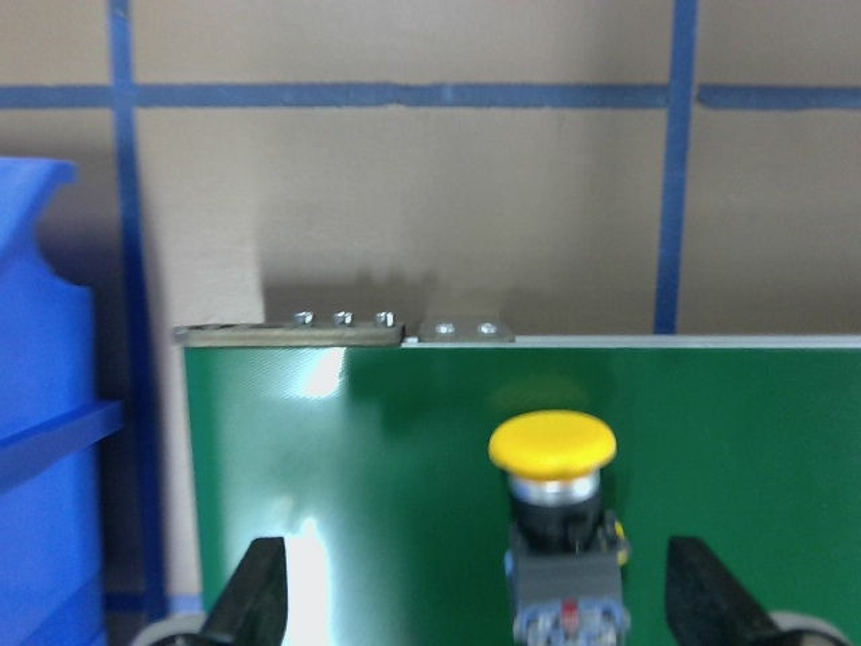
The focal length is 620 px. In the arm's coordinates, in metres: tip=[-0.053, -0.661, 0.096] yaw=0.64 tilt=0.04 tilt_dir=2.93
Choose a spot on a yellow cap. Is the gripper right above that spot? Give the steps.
Yellow cap: at (542, 444)
Where the gripper would land: (475, 472)
Error right in the picture: about 0.023 m
Error up in the picture: about 0.012 m
Picture right, in the arm's axes = (cos(yaw), sin(yaw)) = (cos(0.64), sin(0.64)) = (0.802, 0.597)
Picture up, in the arm's axes = (-sin(yaw), cos(yaw)) = (-0.597, 0.802)
Move = error right * picture right + error up * picture up = 0.023 * (0.802, 0.597) + 0.012 * (-0.597, 0.802) = (0.011, 0.023) m
Goal = tip + move = (-0.053, -0.661) + (0.011, 0.023) = (-0.042, -0.638) m
Distance to move = sqrt(0.011^2 + 0.023^2) = 0.025 m
Lined up (within 0.02 m)? 0.025 >= 0.02, so no
